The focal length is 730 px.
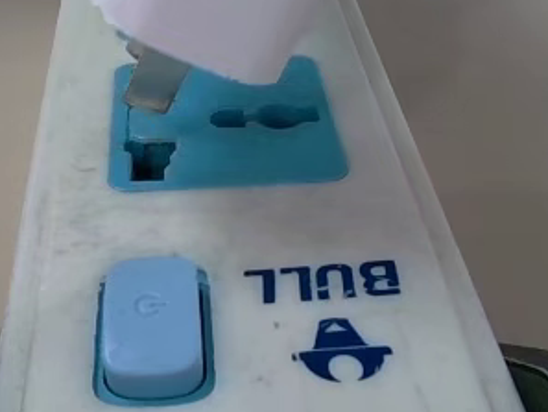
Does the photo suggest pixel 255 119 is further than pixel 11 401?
Yes

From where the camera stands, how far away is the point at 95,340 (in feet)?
0.25

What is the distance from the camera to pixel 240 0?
0.07 m

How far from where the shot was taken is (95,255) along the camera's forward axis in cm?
8.6

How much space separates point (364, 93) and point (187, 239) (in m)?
0.04

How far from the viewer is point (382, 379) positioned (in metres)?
0.07

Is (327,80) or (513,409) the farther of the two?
(327,80)

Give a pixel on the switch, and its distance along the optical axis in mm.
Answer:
[152, 329], 74 mm

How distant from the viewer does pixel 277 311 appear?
3.16 inches

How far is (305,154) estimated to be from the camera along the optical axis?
102mm

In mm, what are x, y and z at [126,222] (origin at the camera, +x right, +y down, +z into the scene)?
(-18, 2, 90)

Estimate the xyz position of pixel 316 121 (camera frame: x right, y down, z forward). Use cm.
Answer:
(0.6, -1.2, 11.0)

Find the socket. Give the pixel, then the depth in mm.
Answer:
[222,126], 111 mm

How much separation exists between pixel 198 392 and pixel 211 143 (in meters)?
0.04

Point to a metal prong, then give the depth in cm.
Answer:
[154,84], 10.3 cm

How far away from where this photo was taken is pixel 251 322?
0.259 feet

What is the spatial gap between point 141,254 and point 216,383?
0.02 meters

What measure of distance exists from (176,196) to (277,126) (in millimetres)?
25

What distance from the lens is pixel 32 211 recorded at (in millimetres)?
93
